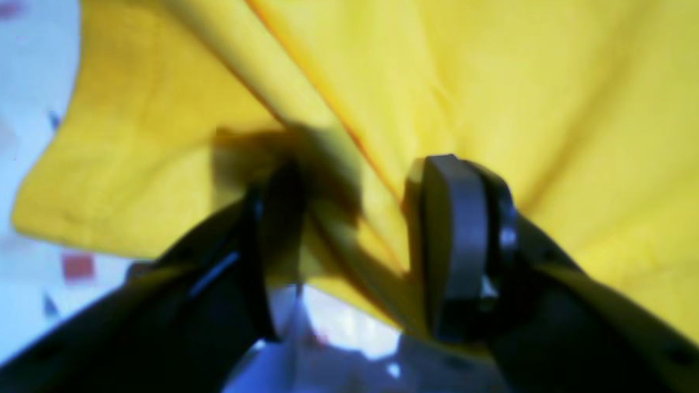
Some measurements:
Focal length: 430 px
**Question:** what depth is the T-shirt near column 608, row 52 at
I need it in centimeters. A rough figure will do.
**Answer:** 12 centimeters

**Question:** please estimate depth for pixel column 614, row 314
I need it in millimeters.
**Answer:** 62 millimeters

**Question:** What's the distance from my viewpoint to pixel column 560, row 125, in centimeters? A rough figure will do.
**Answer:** 12 centimeters

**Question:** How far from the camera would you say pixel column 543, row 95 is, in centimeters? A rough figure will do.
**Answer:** 12 centimeters

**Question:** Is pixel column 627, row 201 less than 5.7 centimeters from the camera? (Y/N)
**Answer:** N

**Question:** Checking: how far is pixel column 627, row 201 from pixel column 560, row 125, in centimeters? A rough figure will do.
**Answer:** 3 centimeters

